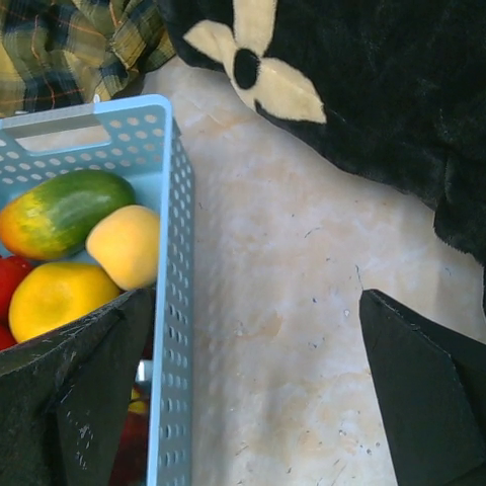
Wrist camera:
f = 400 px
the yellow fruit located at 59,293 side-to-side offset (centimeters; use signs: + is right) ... -14
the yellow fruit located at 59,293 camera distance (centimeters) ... 27
